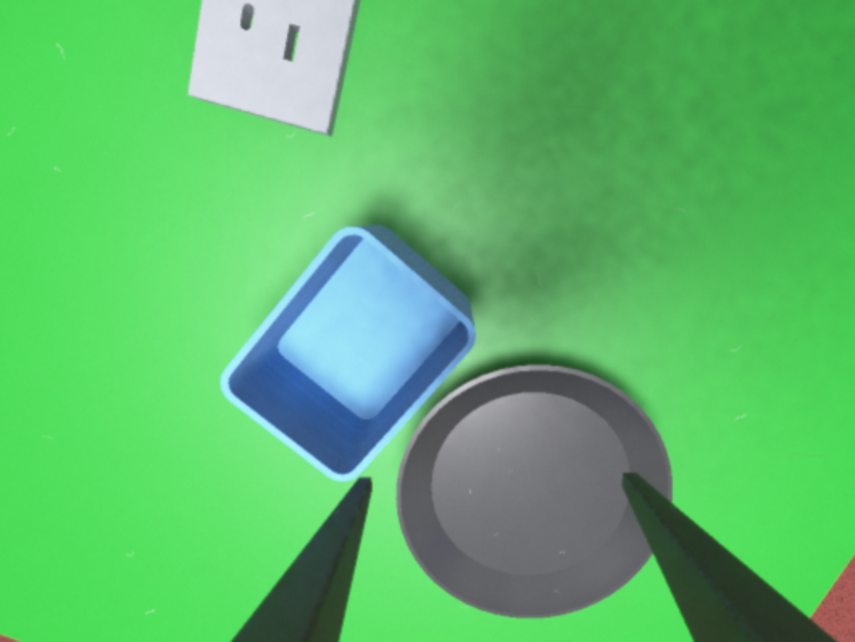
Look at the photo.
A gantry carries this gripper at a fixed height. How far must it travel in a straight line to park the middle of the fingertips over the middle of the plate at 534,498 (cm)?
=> 7.7 centimetres
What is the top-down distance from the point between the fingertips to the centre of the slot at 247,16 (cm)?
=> 18.0 centimetres
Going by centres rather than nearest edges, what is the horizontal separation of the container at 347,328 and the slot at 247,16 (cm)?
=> 14.4 centimetres
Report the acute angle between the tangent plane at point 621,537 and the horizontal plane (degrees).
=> 36°
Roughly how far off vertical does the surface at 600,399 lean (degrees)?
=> 52°
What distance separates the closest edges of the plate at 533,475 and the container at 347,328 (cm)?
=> 1.4 centimetres
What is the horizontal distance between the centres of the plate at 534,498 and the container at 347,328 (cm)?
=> 11.7 centimetres
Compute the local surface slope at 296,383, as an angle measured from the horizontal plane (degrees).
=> 90°
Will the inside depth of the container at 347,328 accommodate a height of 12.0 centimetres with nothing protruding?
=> Nope
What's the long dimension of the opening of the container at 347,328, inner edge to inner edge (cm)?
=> 8.0 centimetres
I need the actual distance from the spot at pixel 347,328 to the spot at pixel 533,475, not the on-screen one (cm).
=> 12.2 centimetres
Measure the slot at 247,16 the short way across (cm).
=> 0.5 centimetres
